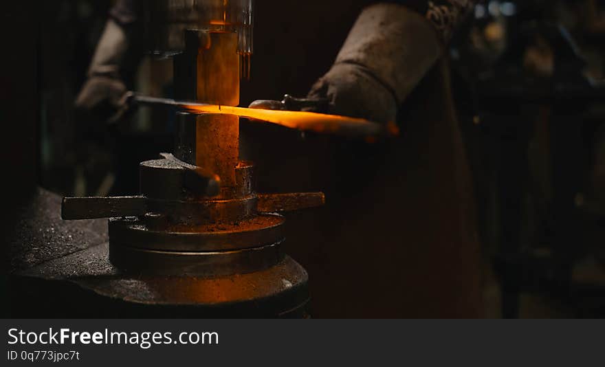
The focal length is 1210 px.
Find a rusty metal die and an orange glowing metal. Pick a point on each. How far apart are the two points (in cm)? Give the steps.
Rusty metal die: at (200, 236), depth ≈ 183.7 cm
Orange glowing metal: at (280, 117), depth ≈ 176.1 cm
Difference in the image plane ≈ 21.6 cm
Depth difference = 183.7 - 176.1 = 7.6 cm
Total distance = sqrt(difference in the image plane^2 + depth difference^2) = sqrt(21.6^2 + 7.6^2) = 22.9 cm
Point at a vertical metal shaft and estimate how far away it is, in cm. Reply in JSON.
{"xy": [209, 87], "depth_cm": 190.2}
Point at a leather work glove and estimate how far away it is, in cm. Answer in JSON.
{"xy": [379, 62], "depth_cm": 249.9}
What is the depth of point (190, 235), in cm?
183.4
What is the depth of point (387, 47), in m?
2.547
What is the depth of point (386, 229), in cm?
305.6
